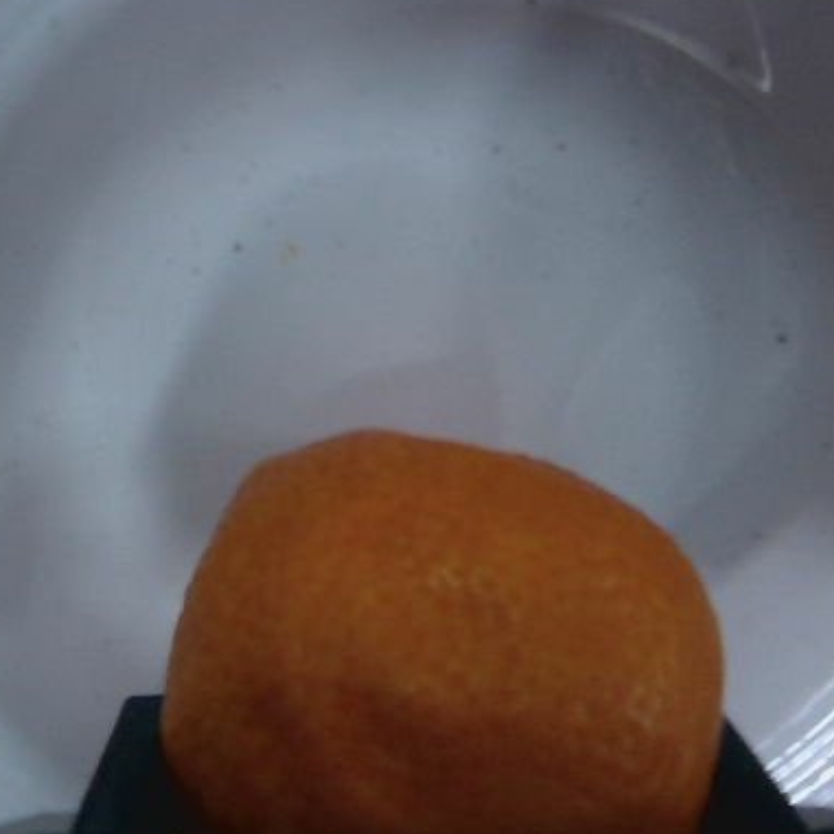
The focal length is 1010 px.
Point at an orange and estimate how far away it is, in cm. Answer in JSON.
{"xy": [447, 657], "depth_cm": 12.4}
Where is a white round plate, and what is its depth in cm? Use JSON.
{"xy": [68, 184], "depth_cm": 13.4}
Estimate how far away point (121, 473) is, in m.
0.165
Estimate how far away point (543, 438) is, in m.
0.176
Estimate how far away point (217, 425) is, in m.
0.165
